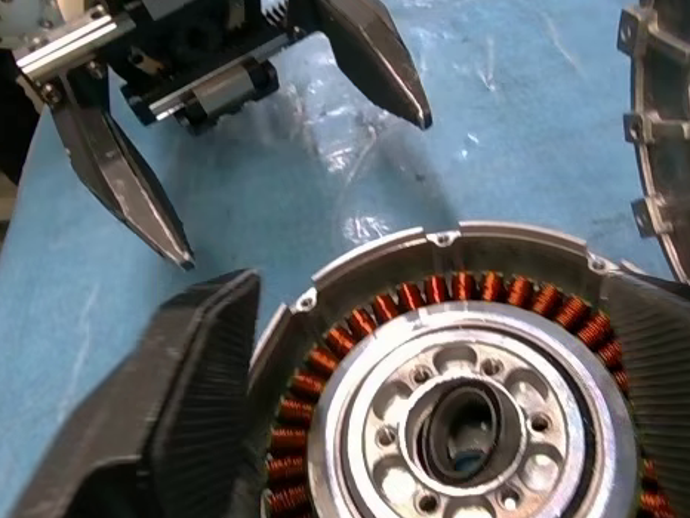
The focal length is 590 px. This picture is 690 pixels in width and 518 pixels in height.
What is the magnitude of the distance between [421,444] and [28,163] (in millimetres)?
224

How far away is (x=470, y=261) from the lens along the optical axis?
13.0cm

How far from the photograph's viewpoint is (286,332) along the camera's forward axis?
12.4cm

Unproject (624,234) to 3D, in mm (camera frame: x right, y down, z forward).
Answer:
(76, -7, 155)

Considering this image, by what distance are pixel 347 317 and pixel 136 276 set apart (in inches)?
3.84

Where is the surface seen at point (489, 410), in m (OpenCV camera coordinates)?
(0.027, 0.028, 0.108)

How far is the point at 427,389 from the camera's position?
0.109 meters

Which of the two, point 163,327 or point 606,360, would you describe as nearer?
point 163,327

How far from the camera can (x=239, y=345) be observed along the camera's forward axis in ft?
0.287

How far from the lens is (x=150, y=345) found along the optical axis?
2.89 inches

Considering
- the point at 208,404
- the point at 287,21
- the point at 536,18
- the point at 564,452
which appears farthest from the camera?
the point at 536,18

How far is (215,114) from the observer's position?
0.196 meters

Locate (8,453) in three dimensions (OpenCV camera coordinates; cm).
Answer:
(-9.3, 5.4, 16.5)

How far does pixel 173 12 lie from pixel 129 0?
12 millimetres

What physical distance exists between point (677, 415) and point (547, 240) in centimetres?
5.1

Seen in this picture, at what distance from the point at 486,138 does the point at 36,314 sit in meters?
0.162

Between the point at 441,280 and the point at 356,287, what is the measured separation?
0.74 inches

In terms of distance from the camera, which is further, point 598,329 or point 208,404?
point 598,329

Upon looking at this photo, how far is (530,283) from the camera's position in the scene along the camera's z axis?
0.407 ft

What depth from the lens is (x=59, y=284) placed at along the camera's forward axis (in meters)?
0.204

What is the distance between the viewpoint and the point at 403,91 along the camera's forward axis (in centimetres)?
15.0

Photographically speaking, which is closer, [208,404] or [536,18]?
[208,404]

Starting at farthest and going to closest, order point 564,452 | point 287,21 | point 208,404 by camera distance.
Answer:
point 287,21 > point 564,452 > point 208,404
